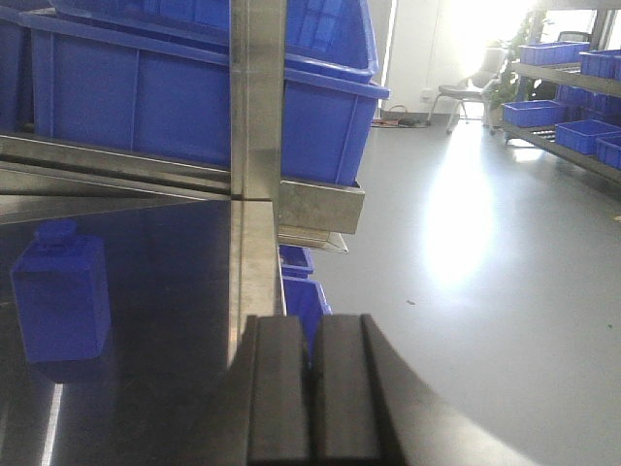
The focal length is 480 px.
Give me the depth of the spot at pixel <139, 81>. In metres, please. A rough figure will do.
0.60 m
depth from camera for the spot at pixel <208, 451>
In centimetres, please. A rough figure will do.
7 cm
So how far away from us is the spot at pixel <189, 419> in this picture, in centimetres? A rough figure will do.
27 cm
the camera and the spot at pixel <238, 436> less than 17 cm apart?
Yes
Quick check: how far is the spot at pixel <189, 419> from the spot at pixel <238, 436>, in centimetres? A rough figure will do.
22 cm
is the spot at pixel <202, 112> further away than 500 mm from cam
Yes
